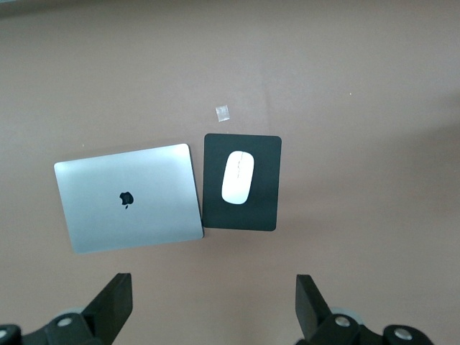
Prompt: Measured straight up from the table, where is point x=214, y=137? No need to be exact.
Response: About 0 mm.

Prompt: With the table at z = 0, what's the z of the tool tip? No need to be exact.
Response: About 441 mm.

